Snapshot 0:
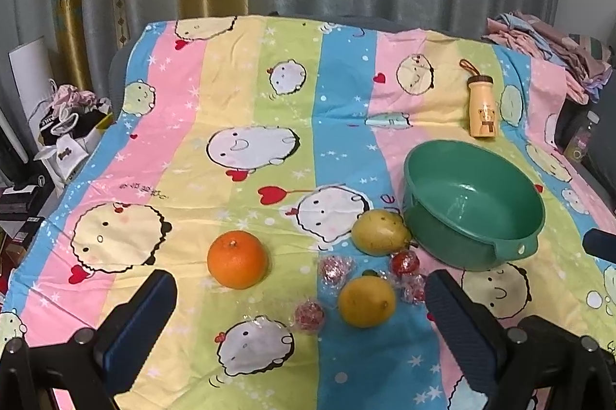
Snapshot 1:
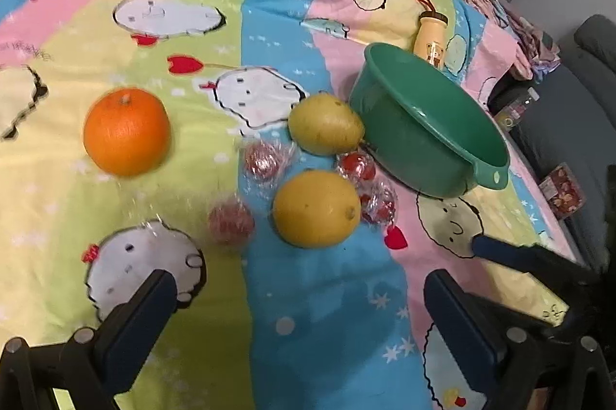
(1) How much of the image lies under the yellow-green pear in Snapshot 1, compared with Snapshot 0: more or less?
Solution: more
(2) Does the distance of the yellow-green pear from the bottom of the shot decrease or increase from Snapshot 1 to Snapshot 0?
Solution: decrease
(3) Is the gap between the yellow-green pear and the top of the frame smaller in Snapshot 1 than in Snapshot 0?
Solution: yes
